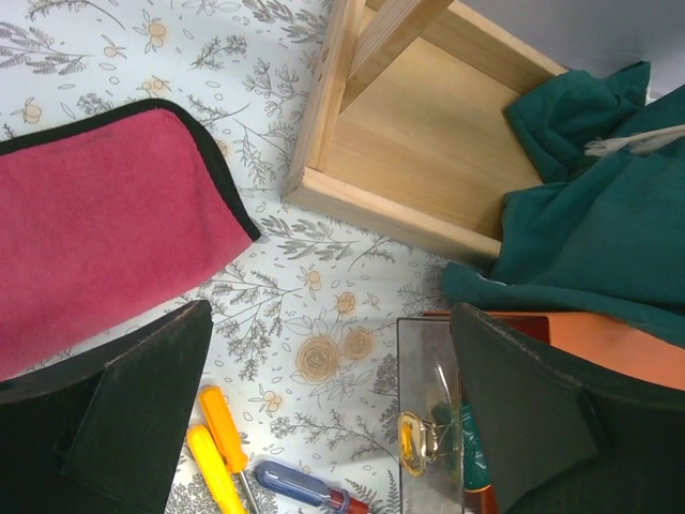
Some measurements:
Say the depth of pixel 77,24.
A: 0.314 m B: 0.477 m C: 0.723 m
Answer:
A
For my depth test, please say which of pixel 600,215 and pixel 530,97 is the farther object.
A: pixel 600,215 B: pixel 530,97
Answer:
B
From where the camera stands, is pixel 591,206 or pixel 123,182 closer?
A: pixel 123,182 B: pixel 591,206
Answer:
A
Along the viewing direction, how far away is pixel 72,306?
A: 0.285 m B: 0.925 m C: 0.514 m
Answer:
A
the depth at pixel 206,202?
A: 0.206 m B: 0.320 m C: 0.132 m D: 0.085 m
Answer:
B
